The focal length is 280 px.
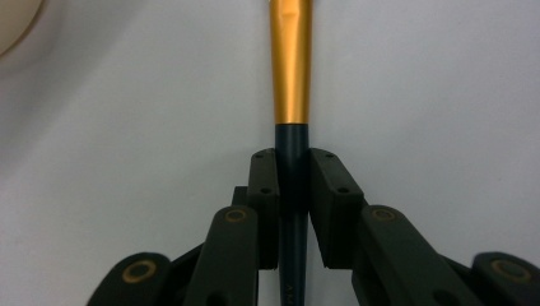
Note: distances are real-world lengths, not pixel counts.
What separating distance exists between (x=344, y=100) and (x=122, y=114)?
0.089 m

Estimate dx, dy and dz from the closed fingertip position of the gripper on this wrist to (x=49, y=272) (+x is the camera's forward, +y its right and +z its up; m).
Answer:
(0.001, -0.102, -0.042)

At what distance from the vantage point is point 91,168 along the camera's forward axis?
0.368ft

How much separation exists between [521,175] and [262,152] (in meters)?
0.107

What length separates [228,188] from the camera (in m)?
0.112

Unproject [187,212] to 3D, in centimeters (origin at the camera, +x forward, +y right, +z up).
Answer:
(11.3, -3.4, -2.4)

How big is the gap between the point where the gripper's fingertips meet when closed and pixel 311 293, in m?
0.051

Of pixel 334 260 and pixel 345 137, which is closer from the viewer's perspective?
pixel 334 260

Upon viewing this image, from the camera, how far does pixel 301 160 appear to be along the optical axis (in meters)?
0.094

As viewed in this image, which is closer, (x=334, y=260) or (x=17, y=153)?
(x=334, y=260)

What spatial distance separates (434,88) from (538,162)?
5.2cm

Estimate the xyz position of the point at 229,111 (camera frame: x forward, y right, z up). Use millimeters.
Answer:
(111, -16, 17)

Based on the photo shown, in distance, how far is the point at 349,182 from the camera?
0.074 meters

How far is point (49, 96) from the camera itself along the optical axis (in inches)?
4.36

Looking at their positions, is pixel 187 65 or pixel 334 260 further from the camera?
pixel 187 65

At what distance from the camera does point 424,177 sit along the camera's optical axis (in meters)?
0.112

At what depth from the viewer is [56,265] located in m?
0.114

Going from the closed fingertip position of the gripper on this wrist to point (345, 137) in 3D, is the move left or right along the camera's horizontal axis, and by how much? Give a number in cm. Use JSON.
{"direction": "right", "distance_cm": 2.1}

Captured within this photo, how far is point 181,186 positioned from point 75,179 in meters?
0.044

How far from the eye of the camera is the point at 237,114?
11.1cm

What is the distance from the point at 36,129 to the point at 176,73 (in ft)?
0.203

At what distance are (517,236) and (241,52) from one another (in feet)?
0.445

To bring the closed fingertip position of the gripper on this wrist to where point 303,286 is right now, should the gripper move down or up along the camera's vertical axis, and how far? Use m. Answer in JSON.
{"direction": "down", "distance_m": 0.044}

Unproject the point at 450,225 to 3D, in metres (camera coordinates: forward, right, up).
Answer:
(0.113, 0.074, -0.030)

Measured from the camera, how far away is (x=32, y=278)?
11.4cm
